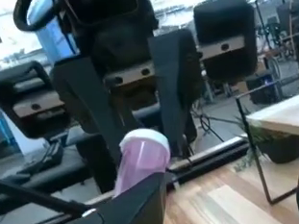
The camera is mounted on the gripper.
point [39, 122] vs the bottle at [141, 161], which is further away
A) the bottle at [141, 161]
B) point [39, 122]
B) point [39, 122]
Checking: how far is point [177, 214] from the bottle at [141, 161]?
A) 446 mm
B) 257 mm
C) 775 mm
A) 446 mm
Does the camera see point [187, 83] from a shorter distance than point [177, 214]?
A) No
B) Yes
B) Yes
